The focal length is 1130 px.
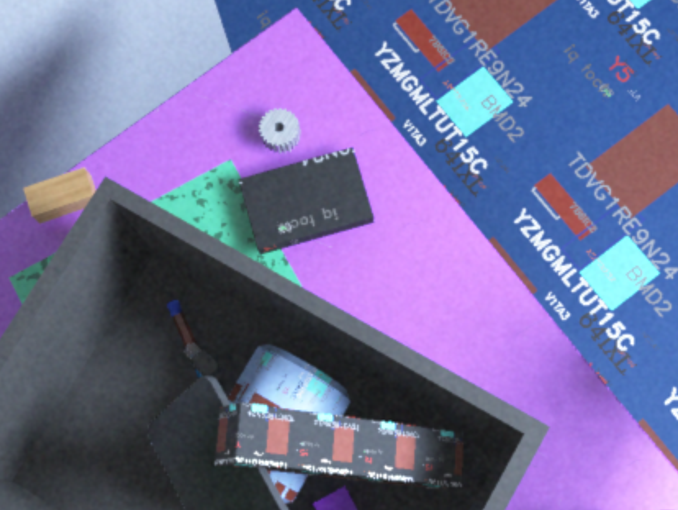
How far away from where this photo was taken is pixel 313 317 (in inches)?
33.15

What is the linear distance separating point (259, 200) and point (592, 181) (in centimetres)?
99.2

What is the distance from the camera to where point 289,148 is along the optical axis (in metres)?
1.029

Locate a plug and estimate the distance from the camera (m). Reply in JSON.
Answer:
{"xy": [203, 361], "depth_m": 0.961}

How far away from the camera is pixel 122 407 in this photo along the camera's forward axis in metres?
0.984

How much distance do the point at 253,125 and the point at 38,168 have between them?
2.038 feet

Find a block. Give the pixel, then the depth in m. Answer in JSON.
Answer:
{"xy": [59, 195], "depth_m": 1.011}

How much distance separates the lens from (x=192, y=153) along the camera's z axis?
41.01 inches

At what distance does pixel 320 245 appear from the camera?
1.015 m

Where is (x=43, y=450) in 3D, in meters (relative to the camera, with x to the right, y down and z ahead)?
(-0.257, 0.169, 0.978)

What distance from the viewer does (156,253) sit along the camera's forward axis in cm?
101.4

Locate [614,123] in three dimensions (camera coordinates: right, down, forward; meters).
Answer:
(0.462, -0.219, 1.888)

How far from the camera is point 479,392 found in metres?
0.808

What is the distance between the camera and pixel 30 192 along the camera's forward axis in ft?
3.324

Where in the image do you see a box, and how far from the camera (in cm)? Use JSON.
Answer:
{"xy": [338, 446], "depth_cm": 82.4}
